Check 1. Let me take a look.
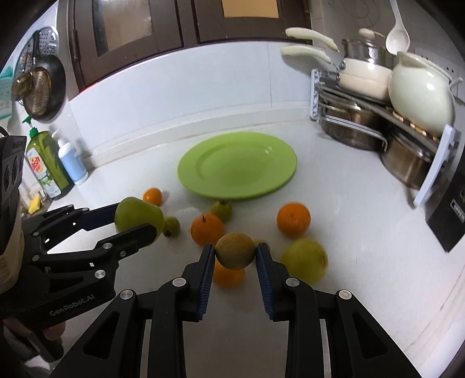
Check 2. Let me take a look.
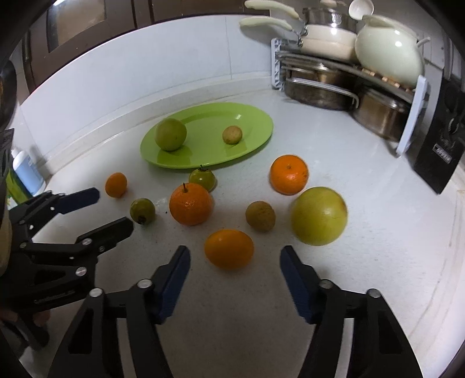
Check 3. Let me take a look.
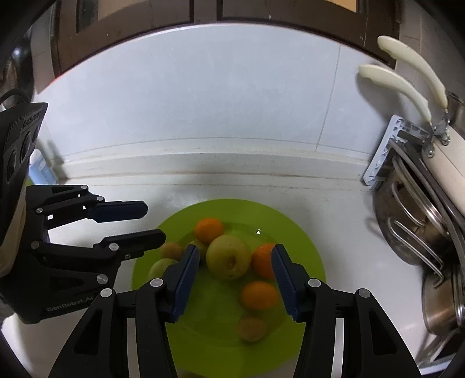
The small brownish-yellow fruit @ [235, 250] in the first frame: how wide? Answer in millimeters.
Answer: 28
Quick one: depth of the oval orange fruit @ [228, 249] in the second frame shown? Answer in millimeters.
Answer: 124
